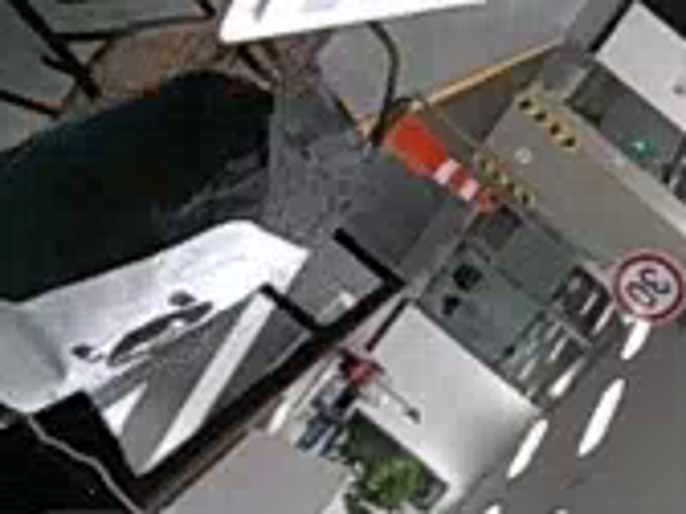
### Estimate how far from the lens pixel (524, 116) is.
About 788 centimetres.

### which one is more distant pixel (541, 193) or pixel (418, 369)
Pixel (418, 369).

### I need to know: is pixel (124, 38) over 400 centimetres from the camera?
Nope.

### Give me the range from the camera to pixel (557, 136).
About 781 centimetres.

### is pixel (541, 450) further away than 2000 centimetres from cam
Nope.

